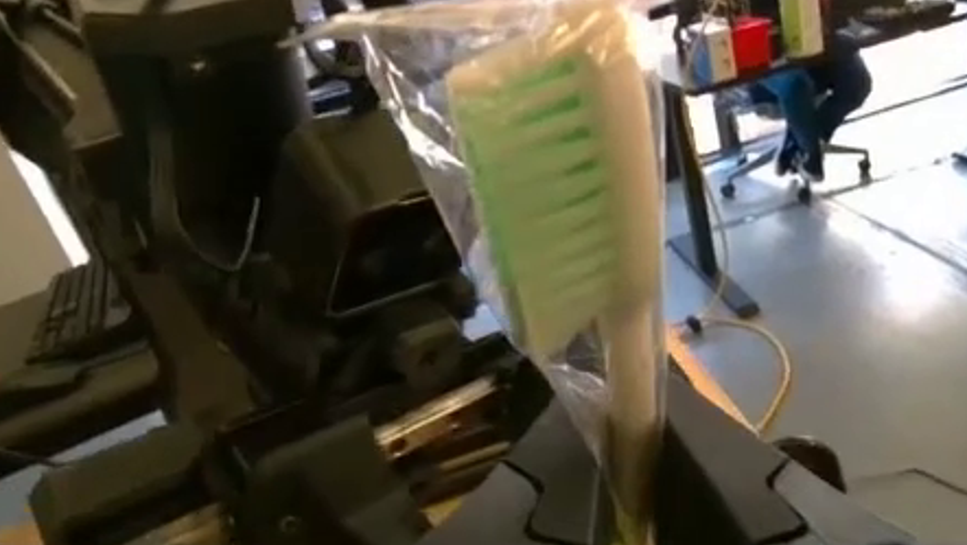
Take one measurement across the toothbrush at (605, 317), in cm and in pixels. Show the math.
Real size ≈ 5.2 cm
Edges: (531, 35), (648, 477)
Size in pixels = √((648 - 531)² + (477 - 35)²) = 457 px
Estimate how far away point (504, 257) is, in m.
0.075
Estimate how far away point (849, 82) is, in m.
2.988
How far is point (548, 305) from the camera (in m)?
0.078
